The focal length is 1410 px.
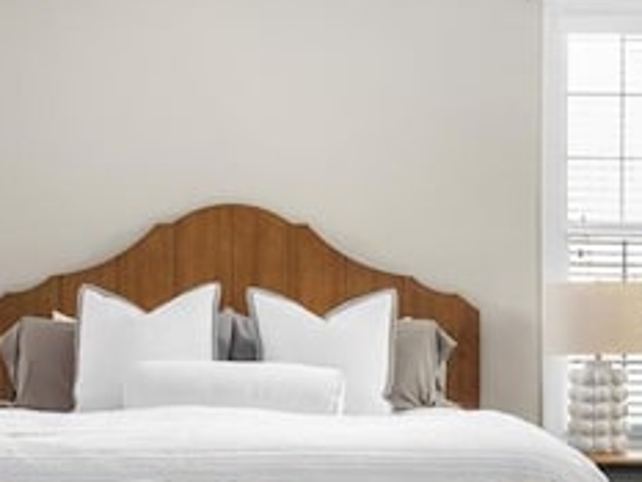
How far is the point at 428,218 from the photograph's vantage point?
19.7 feet

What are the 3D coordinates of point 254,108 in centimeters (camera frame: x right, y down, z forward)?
(-28, -56, 597)

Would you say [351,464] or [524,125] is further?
[524,125]

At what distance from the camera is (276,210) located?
19.6 ft

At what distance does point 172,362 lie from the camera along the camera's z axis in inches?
200

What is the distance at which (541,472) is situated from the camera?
12.4 ft

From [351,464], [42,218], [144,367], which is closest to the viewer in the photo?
[351,464]

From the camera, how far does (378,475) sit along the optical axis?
149 inches

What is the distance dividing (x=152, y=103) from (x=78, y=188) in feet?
1.57

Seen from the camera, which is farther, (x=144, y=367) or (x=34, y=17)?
(x=34, y=17)

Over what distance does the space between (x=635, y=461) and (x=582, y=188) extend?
124 centimetres

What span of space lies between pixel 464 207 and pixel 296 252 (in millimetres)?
742

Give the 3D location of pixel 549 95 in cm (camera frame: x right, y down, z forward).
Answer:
(96, -61, 607)

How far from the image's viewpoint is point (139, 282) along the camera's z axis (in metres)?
5.79

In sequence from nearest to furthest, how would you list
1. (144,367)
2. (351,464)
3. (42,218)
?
1. (351,464)
2. (144,367)
3. (42,218)

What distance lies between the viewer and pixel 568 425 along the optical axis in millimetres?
5795

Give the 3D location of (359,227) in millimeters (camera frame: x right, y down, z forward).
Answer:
(160, -56, 5978)

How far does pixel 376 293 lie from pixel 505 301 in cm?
60

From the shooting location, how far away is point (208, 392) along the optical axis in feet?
15.8

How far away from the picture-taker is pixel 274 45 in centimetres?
599

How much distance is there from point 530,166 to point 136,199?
1.67m

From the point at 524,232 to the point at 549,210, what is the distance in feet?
0.46

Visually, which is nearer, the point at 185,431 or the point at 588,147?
the point at 185,431
